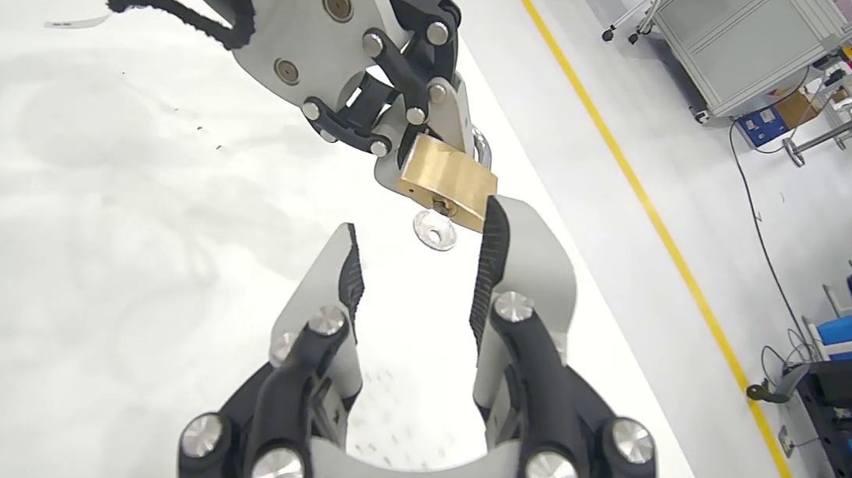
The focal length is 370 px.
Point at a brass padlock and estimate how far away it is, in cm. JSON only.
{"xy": [439, 176], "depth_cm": 16.2}
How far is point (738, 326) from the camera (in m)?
1.829
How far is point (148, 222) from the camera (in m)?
0.273
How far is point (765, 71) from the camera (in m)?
2.324
